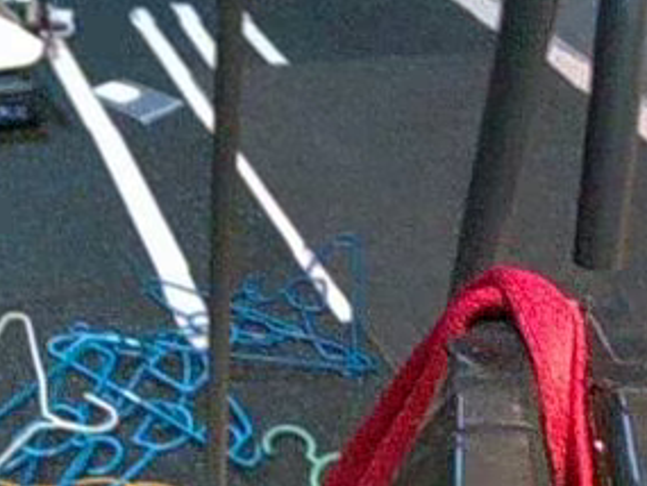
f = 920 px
If I'm looking through this camera, how far away is the surface at (175, 453) in centimetres?

110.0cm

From the surface at (536, 482), how far is the surface at (135, 189) in centimetres?

148.9cm

which of the surface at (536, 482) and the surface at (314, 269) does the camera see from farther away

the surface at (314, 269)

